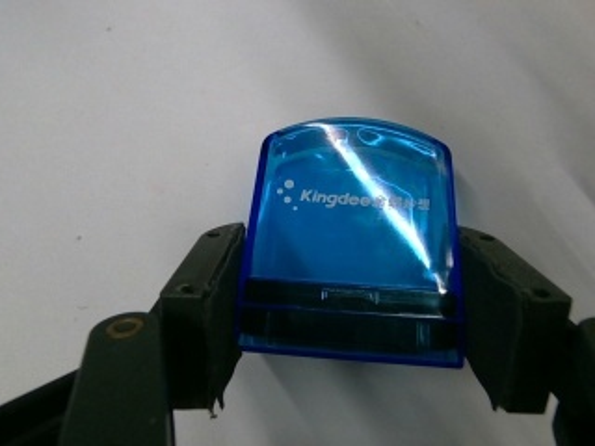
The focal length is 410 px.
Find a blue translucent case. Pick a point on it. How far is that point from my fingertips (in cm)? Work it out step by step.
Where the fingertips would meet: pixel (336, 246), depth: about 11.2 cm
Blue translucent case: pixel (350, 287), depth: about 7.8 cm
Ahead = object depth - fingertip depth = 7.8 - 11.2 = -3.4 cm
Right of the fingertips: about 0.0 cm
Down from the fingertips: about 0.6 cm
Total distance = sqrt(ahead^2 + right^2 + down^2) = sqrt((-3.4)^2 + 0.0^2 + 0.6^2) = 3.5 cm
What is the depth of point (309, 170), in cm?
8.6
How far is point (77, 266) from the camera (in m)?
0.120
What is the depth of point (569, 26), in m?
0.131
